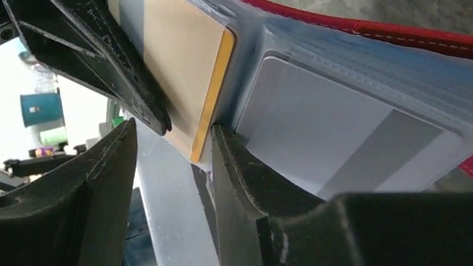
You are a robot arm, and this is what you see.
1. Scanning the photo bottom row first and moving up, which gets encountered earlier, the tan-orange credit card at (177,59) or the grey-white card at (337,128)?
the grey-white card
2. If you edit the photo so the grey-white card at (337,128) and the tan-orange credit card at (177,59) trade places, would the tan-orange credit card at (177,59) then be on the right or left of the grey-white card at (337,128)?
right
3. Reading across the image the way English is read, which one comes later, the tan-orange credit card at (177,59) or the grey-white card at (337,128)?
the grey-white card
